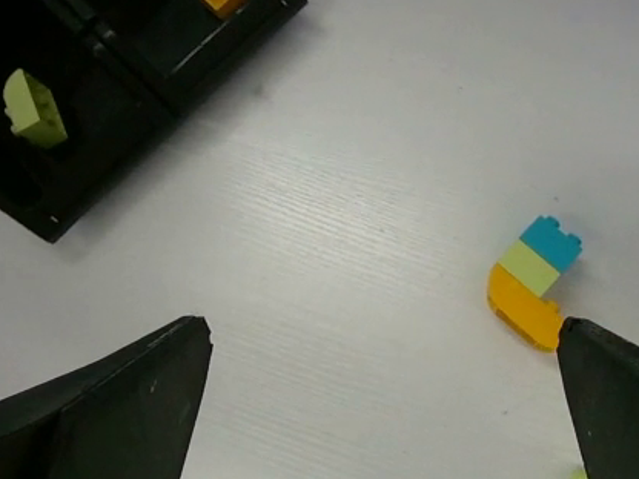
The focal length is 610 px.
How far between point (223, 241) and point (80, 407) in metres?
0.326

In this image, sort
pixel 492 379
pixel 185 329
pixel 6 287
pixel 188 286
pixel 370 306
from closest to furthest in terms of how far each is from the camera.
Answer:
pixel 185 329 → pixel 492 379 → pixel 370 306 → pixel 188 286 → pixel 6 287

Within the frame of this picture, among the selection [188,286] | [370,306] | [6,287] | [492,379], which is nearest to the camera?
[492,379]

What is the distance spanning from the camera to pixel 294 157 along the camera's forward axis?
42.1cm

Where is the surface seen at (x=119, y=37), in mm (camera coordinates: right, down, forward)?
(-123, -125, 388)

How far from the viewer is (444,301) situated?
36.9cm

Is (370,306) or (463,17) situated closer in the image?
(370,306)

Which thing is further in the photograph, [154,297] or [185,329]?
[154,297]

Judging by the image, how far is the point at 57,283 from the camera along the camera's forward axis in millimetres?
439

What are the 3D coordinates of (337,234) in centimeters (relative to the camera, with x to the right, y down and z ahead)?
(1.2, -0.3, 39.8)

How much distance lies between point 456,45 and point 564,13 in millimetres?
76

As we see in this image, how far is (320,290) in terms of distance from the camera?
39.1cm

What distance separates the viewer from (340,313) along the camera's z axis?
0.383 m

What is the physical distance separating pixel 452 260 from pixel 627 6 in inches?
8.36

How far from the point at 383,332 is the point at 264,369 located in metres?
0.078

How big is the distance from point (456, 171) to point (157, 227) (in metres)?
0.209

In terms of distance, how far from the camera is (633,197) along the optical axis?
357 millimetres

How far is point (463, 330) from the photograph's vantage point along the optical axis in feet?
1.187

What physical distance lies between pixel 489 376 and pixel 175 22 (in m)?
0.346

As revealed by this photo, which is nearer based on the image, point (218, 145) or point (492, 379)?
point (492, 379)

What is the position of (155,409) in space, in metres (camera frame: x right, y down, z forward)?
(-0.032, 0.033, 0.120)

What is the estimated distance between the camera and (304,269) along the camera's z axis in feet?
1.303

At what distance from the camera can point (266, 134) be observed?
1.413 feet
